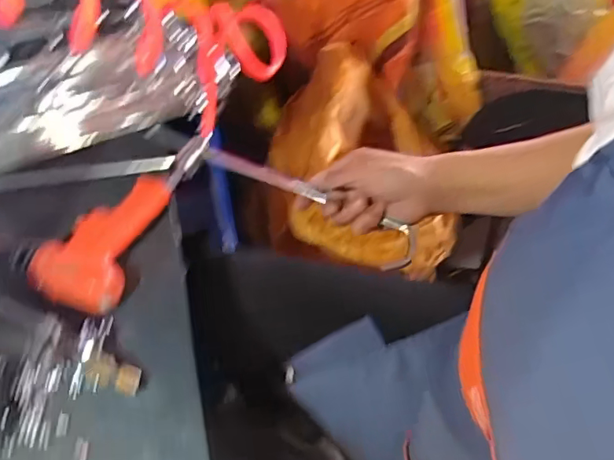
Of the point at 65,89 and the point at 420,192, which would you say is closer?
the point at 420,192

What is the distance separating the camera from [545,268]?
0.278 meters

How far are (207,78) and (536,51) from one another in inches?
32.51

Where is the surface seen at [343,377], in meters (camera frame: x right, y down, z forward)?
(0.037, 0.152, 0.531)

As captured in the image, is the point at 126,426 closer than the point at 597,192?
No

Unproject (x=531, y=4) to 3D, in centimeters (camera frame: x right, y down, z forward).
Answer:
(42.9, -43.2, 104.7)

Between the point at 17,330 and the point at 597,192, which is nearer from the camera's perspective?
the point at 597,192

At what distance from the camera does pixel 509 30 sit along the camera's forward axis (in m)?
1.135

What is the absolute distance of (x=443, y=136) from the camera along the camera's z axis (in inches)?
46.47

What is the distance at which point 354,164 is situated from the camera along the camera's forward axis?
0.490 m

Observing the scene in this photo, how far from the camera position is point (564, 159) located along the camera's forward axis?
44.9 cm

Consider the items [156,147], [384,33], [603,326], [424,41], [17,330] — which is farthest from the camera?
[424,41]

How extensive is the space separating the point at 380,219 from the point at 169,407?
0.255m

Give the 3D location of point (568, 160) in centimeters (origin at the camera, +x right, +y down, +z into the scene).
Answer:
(21.6, -5.7, 44.7)

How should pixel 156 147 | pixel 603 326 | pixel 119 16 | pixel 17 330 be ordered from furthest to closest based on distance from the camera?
pixel 119 16 > pixel 156 147 > pixel 17 330 > pixel 603 326

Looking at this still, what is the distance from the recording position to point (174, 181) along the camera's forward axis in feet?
1.726

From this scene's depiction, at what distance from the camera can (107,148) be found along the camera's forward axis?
0.587m

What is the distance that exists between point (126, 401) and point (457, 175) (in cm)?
34.5

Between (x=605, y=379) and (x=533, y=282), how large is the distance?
5.9 cm

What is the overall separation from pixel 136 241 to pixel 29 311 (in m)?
0.128

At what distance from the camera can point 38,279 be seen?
1.499 feet

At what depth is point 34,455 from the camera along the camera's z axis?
1.327 ft

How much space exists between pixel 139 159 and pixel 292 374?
0.942ft
